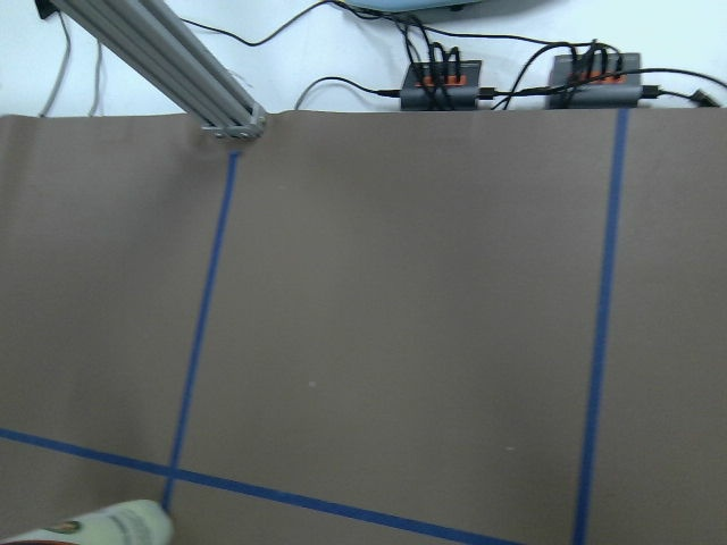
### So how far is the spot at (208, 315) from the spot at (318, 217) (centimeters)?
16.1 cm

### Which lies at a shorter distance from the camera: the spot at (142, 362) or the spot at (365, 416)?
The spot at (365, 416)

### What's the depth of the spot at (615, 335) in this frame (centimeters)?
46.1 cm

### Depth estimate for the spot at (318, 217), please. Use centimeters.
55.8 cm

